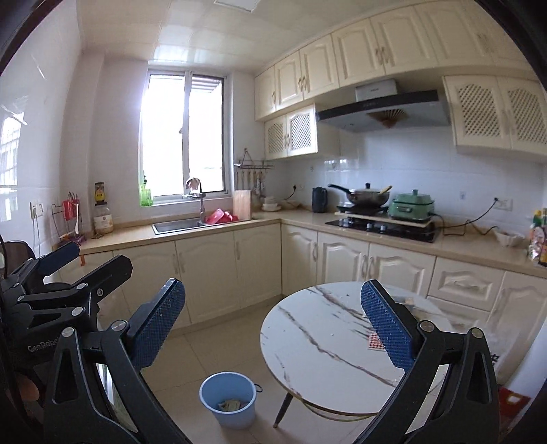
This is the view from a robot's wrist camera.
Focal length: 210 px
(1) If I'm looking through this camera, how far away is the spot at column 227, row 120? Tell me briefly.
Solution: 6.9ft.
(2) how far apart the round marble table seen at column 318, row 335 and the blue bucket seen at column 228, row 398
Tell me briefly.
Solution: Estimated: 2.4ft.
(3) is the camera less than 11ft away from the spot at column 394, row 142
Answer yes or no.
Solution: yes
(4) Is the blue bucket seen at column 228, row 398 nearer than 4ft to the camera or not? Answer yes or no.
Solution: yes
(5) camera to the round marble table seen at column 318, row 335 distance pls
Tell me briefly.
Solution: Close to 1.6ft.
